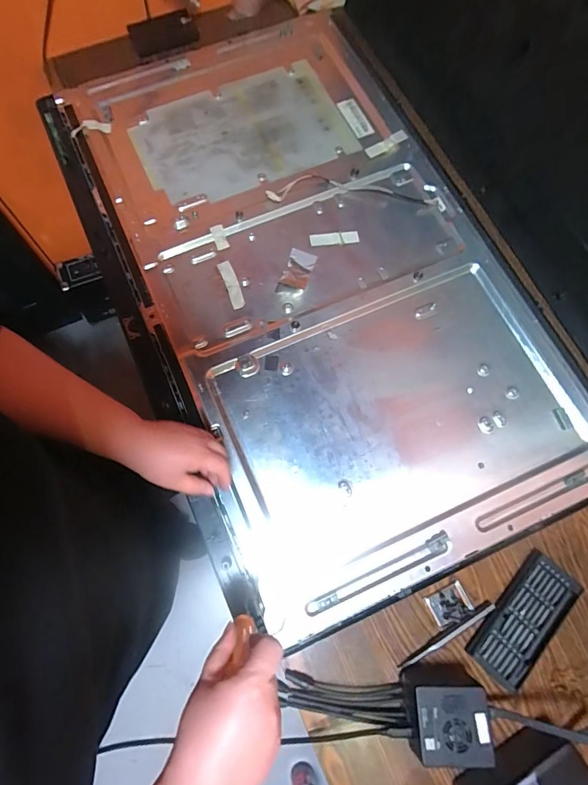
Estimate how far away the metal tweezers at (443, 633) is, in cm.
48.4
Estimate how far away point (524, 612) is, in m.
0.477
